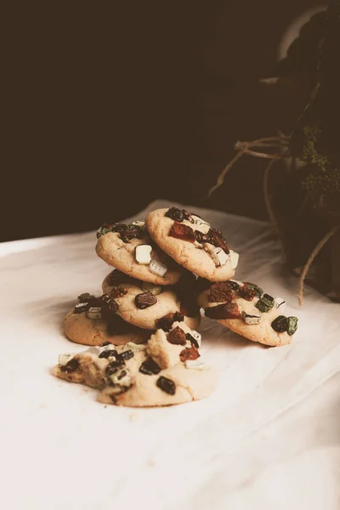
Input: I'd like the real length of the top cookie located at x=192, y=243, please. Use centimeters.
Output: The longest side of the top cookie located at x=192, y=243 is approximately 6.8 cm.
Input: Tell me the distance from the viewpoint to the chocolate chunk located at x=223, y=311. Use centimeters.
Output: In camera coordinates, the chocolate chunk located at x=223, y=311 has a depth of 60.0 cm.
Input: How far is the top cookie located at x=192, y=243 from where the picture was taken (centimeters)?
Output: The top cookie located at x=192, y=243 lies at roughly 59.6 cm from the camera.
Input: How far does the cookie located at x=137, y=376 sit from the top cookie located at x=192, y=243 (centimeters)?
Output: Straight-line distance, the top cookie located at x=192, y=243 to the cookie located at x=137, y=376: 10.1 cm.
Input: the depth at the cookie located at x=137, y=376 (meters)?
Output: The distance between the lens and the cookie located at x=137, y=376 is 0.544 m.
